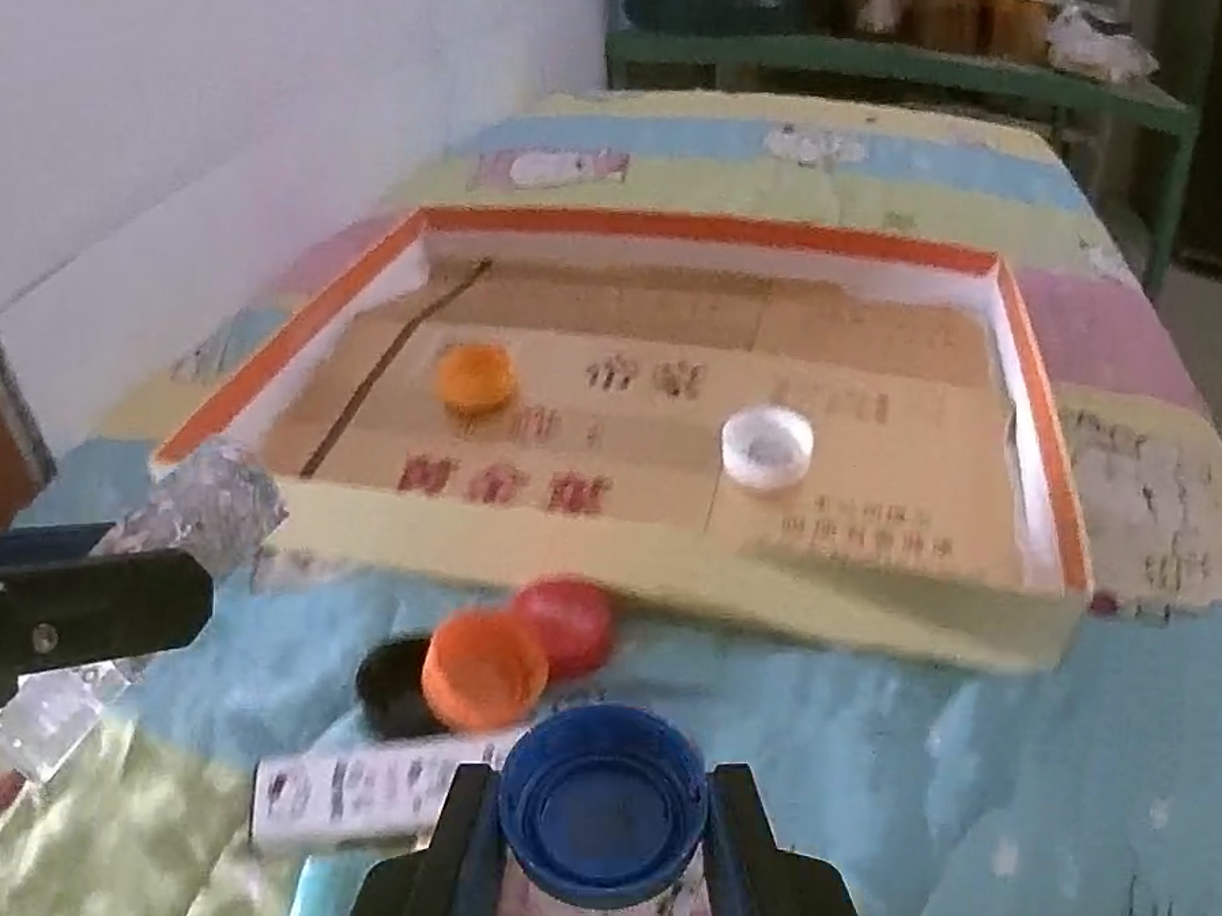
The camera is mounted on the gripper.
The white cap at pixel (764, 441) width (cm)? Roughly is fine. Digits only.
3
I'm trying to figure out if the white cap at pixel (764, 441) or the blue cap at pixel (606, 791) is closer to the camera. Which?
blue cap
